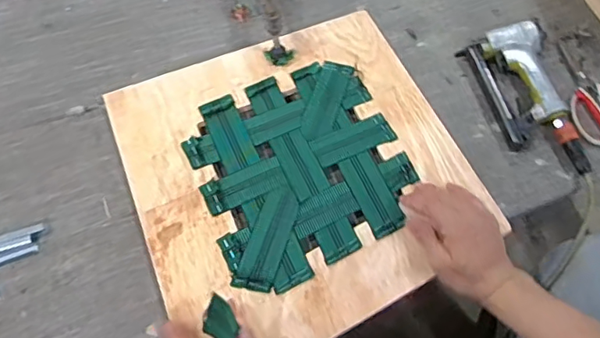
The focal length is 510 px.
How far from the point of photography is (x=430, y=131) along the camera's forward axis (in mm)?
694

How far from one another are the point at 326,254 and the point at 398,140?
182mm

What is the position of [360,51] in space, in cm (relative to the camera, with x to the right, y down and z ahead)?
(9.5, -18.0, 76.4)

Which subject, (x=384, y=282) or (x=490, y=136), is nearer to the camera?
(x=384, y=282)

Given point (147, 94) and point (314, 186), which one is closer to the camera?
point (314, 186)

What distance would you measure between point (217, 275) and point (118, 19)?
474mm

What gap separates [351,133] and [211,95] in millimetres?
209

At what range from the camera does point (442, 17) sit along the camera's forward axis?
0.794 meters

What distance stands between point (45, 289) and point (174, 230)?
0.495 ft

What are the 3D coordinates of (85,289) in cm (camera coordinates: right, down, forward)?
(-23.9, 13.5, 68.2)

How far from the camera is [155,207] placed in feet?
2.275

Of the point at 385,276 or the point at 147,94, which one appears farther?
the point at 147,94

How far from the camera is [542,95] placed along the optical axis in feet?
2.227

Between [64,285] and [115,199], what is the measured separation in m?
0.108

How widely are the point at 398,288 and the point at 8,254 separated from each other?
458 millimetres

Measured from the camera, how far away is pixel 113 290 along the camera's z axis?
67.8 cm

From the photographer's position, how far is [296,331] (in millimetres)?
603

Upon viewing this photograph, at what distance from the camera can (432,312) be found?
42.18 inches

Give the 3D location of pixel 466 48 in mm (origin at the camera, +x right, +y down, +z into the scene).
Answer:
(257, -183, 737)

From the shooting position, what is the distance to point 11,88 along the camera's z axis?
2.697 ft

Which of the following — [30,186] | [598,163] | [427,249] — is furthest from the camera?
[30,186]

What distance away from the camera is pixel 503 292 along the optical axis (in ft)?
1.785

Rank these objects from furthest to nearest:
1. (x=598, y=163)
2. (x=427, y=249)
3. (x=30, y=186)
(x=30, y=186)
(x=598, y=163)
(x=427, y=249)
